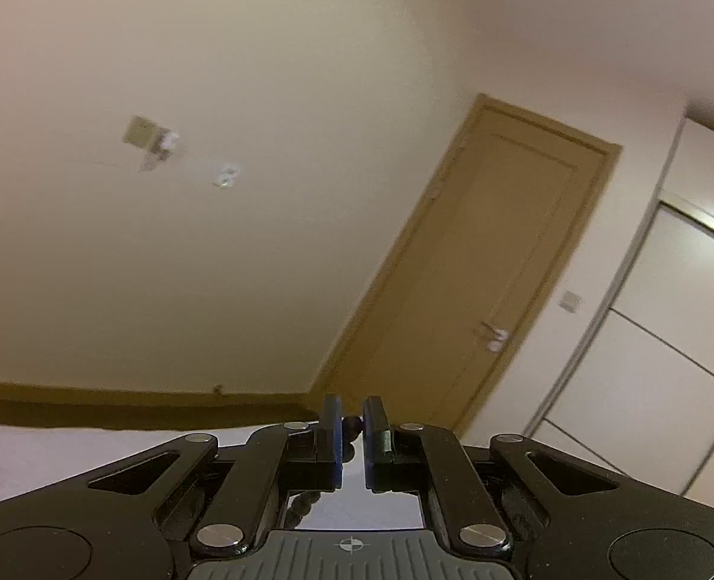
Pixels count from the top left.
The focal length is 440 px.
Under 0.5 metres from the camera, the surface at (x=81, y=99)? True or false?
false
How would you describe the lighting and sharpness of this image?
The lighting is rather dim and the background looks soft and grainy.
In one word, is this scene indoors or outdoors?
Indoors
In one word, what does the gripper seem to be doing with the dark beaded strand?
Grasping
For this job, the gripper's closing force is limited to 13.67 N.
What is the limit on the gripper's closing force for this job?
13.67 N
